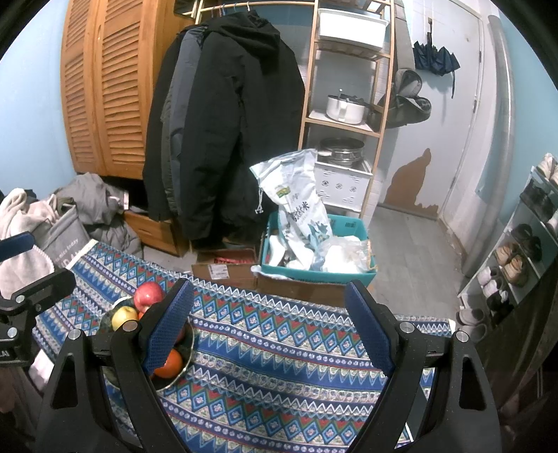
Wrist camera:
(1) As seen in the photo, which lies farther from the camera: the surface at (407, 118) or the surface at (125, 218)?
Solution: surface at (125, 218)
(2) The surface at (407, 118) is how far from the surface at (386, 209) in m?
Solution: 1.088
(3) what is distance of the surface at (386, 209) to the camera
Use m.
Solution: 1.624
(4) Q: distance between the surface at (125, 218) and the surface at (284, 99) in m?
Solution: 0.952
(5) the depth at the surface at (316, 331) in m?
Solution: 0.437
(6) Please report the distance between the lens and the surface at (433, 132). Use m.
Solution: 1.196
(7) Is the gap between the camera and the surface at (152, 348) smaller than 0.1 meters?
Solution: yep
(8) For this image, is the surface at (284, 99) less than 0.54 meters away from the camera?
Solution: nope
